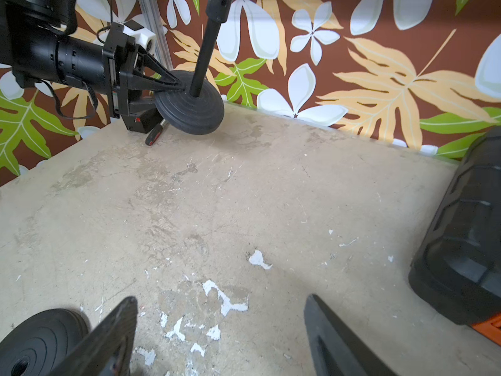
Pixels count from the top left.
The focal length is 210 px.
the black round base disc at (194, 115) alignment move from the tool axis: Left 39 millimetres; up 38 millimetres
fingertip plane to the black round base disc at (194, 115): 256 millimetres
the black case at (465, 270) lateral side vs the fingertips: Right
the black case forward distance from tips along the tool axis: 72 millimetres
